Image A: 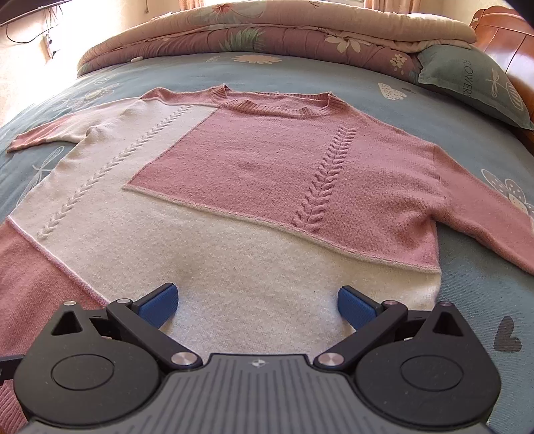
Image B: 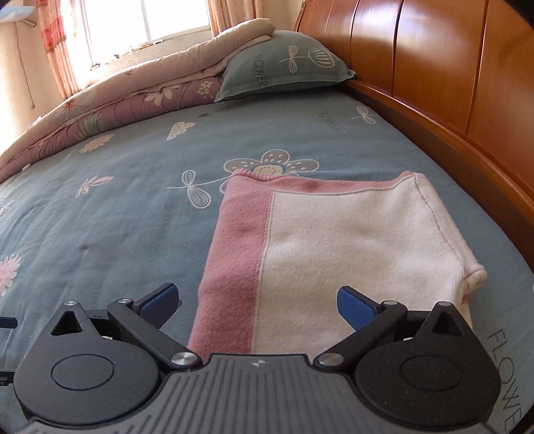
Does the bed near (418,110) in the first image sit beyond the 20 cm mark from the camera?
Yes.
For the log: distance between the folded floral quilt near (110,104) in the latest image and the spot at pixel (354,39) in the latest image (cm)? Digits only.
92.9
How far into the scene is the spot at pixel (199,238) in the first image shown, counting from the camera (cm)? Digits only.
17.6
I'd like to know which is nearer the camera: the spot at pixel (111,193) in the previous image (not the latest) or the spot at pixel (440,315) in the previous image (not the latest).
spot at pixel (440,315) in the previous image (not the latest)
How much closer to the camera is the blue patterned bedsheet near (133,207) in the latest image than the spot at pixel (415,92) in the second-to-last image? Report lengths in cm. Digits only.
11.6
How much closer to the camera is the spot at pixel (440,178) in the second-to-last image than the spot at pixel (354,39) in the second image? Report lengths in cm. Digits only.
34.5
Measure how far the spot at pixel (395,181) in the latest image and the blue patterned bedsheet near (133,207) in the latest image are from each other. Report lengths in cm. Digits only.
38.2
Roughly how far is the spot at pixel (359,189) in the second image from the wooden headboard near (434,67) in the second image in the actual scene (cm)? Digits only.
34.0
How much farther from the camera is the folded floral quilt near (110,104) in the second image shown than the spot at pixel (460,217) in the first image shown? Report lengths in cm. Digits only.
60.7
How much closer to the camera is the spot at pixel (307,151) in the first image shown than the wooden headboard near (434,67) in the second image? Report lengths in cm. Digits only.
5.4
